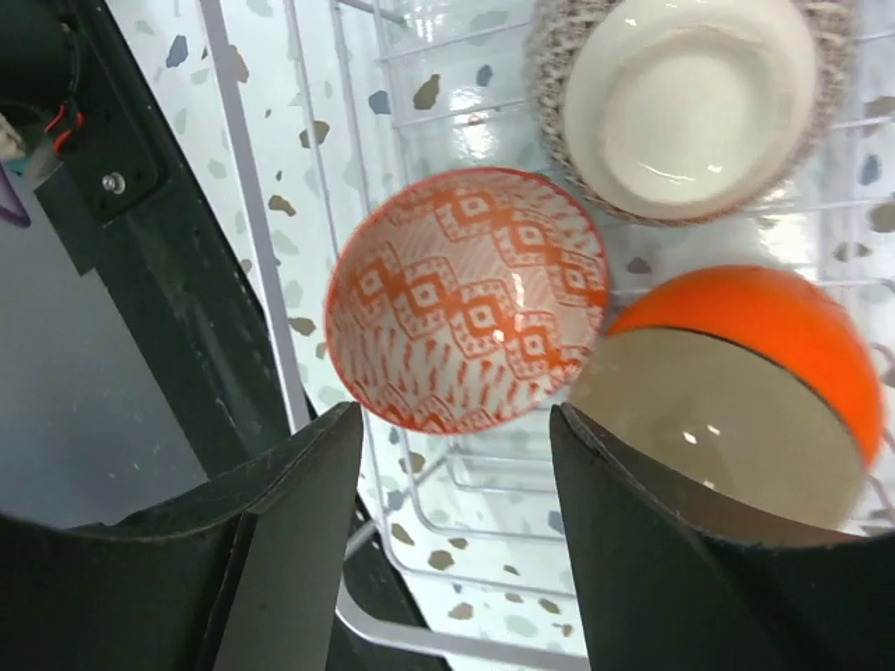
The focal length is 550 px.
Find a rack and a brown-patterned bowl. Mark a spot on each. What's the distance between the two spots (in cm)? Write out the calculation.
Rack: pixel (831, 208), depth ≈ 23.4 cm
Brown-patterned bowl: pixel (676, 108), depth ≈ 16.0 cm
Offset across the image ≈ 9.7 cm
Depth offset = 23.4 - 16.0 = 7.4 cm
Straight-line distance = √(offset across the image² + depth offset²) = √(9.7² + 7.4²) = 12.2 cm
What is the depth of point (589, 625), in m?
0.105
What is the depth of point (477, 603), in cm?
36.2
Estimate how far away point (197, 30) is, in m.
0.313
